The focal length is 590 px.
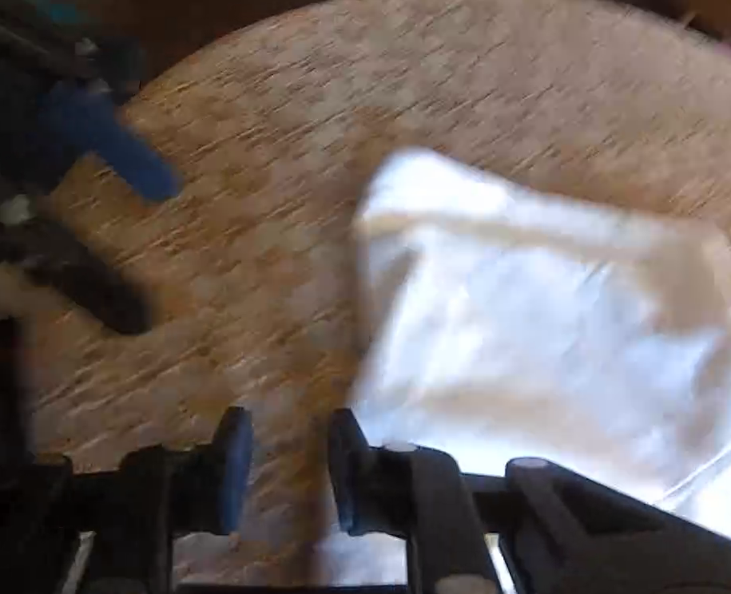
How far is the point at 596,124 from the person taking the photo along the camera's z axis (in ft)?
0.95

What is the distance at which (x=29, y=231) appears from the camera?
0.12 meters

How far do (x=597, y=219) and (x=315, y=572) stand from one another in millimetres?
176

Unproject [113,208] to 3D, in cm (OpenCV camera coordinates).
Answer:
(-9.2, -3.2, 20.1)

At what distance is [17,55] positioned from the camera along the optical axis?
14.8 cm

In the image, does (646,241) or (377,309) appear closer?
(377,309)

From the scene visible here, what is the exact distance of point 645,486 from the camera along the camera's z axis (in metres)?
0.17

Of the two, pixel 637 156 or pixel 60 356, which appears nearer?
pixel 60 356

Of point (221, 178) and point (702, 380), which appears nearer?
point (702, 380)

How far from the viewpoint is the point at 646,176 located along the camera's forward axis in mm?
271

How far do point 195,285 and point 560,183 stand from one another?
165 mm

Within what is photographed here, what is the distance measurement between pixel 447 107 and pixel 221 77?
0.11m

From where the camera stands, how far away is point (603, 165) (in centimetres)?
26.9

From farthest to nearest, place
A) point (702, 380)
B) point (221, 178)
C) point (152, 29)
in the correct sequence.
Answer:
point (152, 29), point (221, 178), point (702, 380)

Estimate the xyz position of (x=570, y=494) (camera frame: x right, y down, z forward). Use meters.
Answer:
(0.031, 0.029, 0.081)

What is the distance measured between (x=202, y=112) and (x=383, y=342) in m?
0.14

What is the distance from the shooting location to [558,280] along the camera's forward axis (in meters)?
0.20

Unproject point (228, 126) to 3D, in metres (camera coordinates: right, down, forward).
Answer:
(-0.057, -0.071, 0.235)

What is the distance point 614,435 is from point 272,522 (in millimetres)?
109

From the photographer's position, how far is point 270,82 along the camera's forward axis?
0.839ft

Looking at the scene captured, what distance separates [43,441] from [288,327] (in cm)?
8.4

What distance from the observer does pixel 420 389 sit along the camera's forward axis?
16.9cm

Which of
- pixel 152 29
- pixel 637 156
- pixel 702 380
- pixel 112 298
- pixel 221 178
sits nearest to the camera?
pixel 112 298
